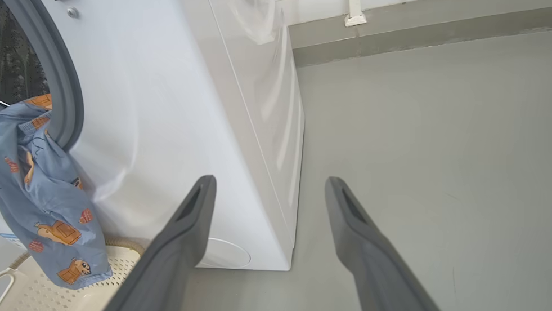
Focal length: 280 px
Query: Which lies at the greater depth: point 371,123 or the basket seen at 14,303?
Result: Point 371,123.
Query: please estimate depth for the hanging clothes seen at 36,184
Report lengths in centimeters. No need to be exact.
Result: 30 centimeters.
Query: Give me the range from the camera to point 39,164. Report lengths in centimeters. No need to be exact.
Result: 30 centimeters.
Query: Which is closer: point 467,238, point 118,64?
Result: Point 118,64.
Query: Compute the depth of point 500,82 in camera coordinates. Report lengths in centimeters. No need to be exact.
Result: 64 centimeters.
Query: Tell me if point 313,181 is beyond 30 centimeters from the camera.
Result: Yes.
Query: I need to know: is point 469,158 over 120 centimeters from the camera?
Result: No.
